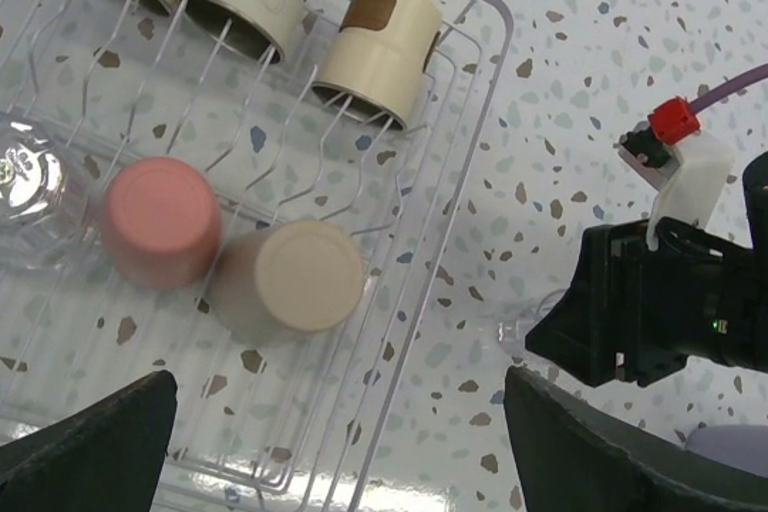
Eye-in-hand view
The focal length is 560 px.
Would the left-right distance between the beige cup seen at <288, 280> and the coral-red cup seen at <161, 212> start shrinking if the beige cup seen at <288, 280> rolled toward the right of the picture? No.
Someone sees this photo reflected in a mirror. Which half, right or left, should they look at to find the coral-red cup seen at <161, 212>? Right.
